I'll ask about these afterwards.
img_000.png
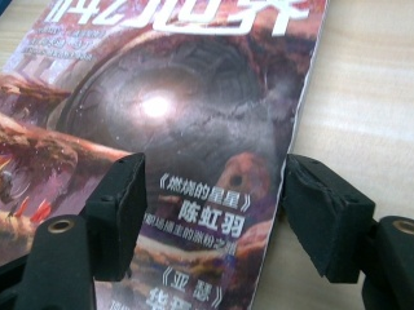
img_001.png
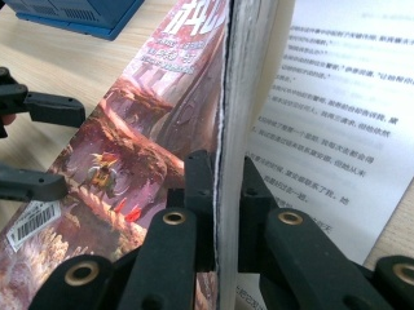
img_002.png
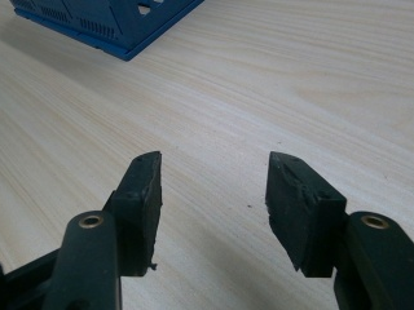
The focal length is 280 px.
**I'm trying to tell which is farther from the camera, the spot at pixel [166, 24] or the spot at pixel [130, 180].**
The spot at pixel [166, 24].

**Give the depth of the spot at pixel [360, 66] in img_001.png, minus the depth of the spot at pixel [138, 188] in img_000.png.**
0.059 meters.

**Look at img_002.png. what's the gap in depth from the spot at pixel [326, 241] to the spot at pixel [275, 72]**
0.133 meters.

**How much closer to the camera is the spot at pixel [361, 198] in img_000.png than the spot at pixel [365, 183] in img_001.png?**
0.051 meters.

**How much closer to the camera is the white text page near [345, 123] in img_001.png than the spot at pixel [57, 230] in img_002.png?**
0.025 meters.

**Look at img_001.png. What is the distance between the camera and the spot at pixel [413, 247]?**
0.104 meters.

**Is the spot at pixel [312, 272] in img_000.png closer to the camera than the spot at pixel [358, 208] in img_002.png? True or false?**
True.

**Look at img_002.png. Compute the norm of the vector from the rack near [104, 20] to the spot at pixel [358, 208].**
0.237 meters.

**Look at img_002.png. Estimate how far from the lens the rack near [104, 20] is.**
0.237 meters.

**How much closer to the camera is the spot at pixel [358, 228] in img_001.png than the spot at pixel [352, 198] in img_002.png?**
0.029 meters.

